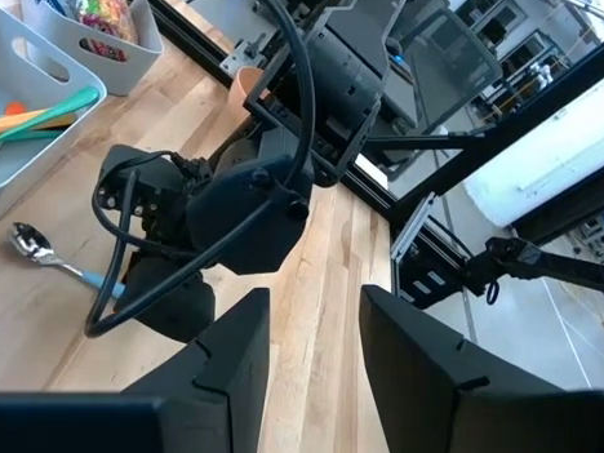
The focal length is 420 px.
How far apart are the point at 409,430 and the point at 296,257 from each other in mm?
508

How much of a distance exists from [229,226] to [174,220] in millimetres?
85

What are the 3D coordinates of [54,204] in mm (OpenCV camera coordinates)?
(-233, -21, 380)

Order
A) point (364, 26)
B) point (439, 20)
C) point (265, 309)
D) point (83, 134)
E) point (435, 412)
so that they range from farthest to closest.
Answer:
point (439, 20) → point (83, 134) → point (364, 26) → point (265, 309) → point (435, 412)

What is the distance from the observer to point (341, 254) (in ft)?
2.193

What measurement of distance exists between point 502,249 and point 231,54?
2.210 feet

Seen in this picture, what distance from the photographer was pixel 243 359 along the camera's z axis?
0.067 metres

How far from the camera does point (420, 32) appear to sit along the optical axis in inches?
86.22

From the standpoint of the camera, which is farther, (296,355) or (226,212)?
(296,355)

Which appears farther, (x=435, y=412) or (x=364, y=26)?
(x=364, y=26)

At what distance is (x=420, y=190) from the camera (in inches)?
32.38

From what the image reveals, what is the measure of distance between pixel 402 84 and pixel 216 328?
144.5cm

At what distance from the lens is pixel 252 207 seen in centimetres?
22.6

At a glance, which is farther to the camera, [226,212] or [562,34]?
[562,34]

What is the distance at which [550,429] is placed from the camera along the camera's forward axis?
43mm

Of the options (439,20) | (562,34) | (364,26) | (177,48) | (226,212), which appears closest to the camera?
(226,212)

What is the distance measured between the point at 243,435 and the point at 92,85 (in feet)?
1.386

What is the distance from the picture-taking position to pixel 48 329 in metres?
0.313

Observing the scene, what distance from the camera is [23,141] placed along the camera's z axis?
1.258ft

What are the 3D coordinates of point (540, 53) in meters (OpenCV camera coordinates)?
(2.447, -1.784, 4.426)

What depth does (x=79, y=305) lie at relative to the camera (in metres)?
0.341

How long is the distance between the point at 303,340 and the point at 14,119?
14.75 inches

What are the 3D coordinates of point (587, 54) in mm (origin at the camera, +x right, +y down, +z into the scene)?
(432, -260, 654)
